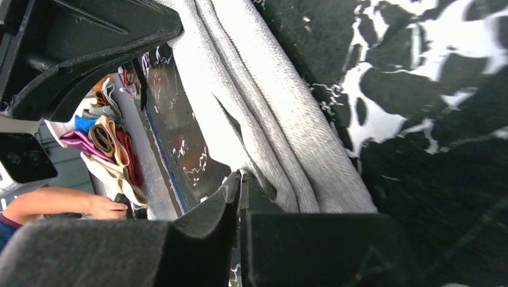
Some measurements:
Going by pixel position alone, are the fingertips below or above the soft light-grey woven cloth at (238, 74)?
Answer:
below
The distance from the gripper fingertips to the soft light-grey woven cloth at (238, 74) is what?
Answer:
2.2 in
